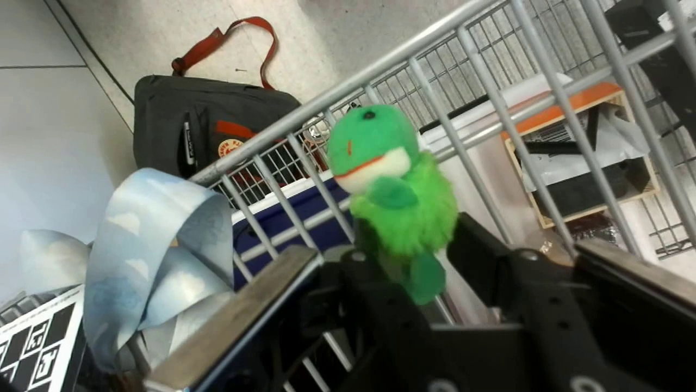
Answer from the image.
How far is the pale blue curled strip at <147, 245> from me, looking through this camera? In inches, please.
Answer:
6.9 inches.
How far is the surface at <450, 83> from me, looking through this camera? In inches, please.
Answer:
29.9 inches.
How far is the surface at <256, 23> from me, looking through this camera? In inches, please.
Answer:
33.8 inches.
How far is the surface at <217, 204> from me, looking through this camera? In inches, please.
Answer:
7.5 inches.
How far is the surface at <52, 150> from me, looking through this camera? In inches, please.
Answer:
30.6 inches.
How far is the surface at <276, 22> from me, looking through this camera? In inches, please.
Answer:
33.4 inches.
